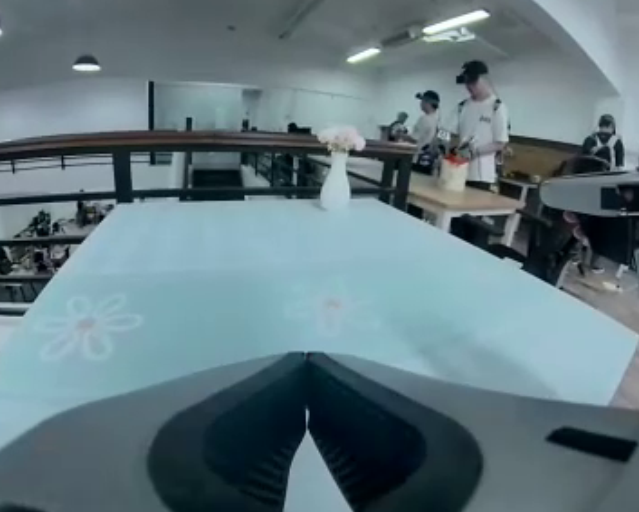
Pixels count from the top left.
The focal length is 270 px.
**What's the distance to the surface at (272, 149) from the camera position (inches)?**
Roughly 39.5 inches.

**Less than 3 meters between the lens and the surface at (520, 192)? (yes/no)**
no

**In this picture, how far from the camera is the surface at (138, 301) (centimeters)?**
The camera is 38.3 centimeters from the surface at (138, 301).

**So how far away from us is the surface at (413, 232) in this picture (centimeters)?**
Approximately 81.0 centimeters.

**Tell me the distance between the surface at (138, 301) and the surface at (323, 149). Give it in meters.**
Roughly 0.920 meters in a straight line.

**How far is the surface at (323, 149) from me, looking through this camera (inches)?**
About 42.4 inches from the camera.

